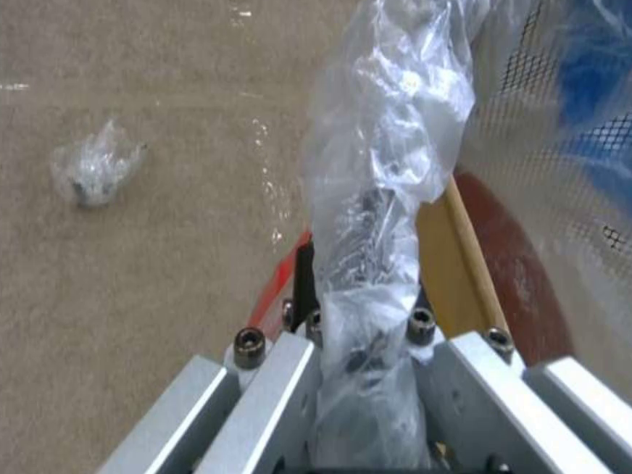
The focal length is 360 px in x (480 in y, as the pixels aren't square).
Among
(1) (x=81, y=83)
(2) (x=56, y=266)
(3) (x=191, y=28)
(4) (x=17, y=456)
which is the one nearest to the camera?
(4) (x=17, y=456)

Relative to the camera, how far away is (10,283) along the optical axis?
1.274 ft

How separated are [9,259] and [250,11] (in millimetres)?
485

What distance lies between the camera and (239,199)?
51.7 cm

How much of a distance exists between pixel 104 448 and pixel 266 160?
1.149 feet

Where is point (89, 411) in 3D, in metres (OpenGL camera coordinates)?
(-0.241, -0.139, -0.373)

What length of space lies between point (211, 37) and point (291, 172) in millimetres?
234

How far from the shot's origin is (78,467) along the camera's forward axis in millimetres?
354

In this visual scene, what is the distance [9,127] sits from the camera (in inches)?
17.52

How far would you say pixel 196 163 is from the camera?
514 mm

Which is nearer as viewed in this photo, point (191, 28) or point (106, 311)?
point (106, 311)

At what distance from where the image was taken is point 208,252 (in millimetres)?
475

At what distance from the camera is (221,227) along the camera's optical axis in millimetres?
493

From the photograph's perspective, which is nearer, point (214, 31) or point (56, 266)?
point (56, 266)

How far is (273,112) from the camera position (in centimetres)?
59.4

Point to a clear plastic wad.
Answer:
(95, 167)

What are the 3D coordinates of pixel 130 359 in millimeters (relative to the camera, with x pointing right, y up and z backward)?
(-212, -105, -402)

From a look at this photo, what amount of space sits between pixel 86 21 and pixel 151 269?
328 mm
